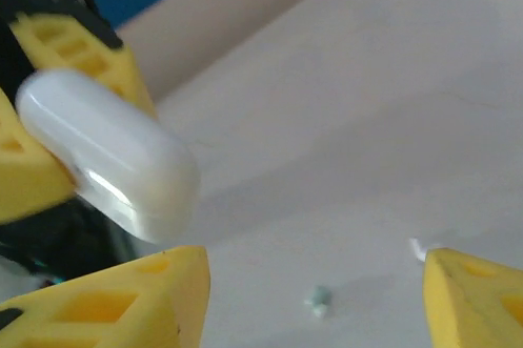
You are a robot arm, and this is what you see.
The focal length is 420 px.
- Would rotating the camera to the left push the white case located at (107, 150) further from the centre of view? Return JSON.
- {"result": "no"}
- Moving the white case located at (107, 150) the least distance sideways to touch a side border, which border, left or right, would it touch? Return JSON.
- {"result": "left"}
